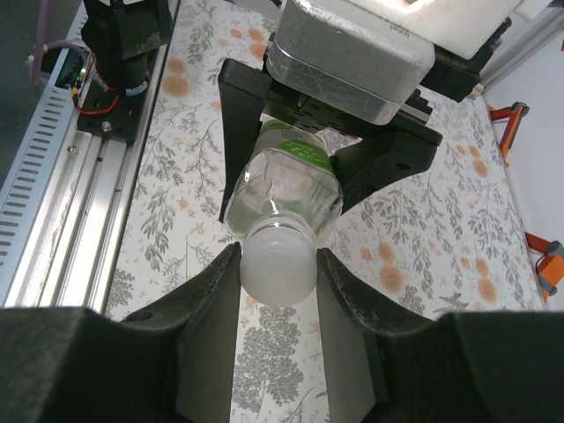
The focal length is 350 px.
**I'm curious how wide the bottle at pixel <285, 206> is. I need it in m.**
0.058m

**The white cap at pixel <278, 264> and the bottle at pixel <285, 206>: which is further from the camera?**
the bottle

